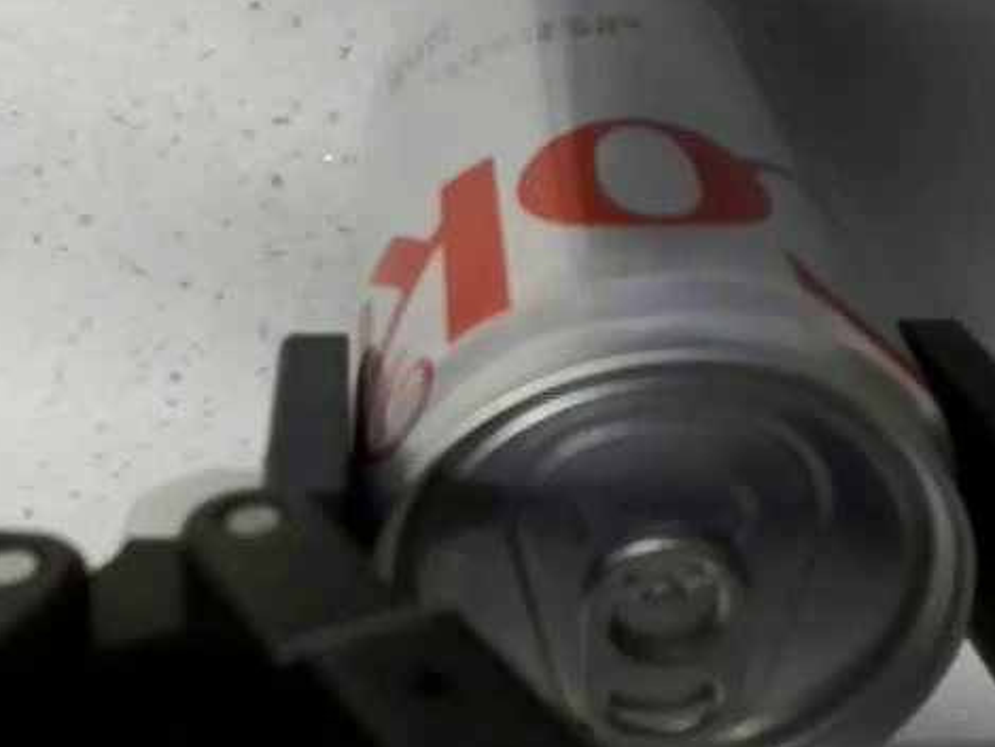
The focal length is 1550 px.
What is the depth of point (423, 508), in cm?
14.1
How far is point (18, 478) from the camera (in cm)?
36.4
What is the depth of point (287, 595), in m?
0.110
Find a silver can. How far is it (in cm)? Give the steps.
Pixel: (656, 463)
Edge pixels: (384, 527), (850, 272)
Size in pixels = √((850 - 384)² + (527 - 272)²) = 531 px
Real size ≈ 5.1 cm
Distance from the camera = focal length · real size / size in pixels = 1550 · 5.1 / 531 = 14.9 cm
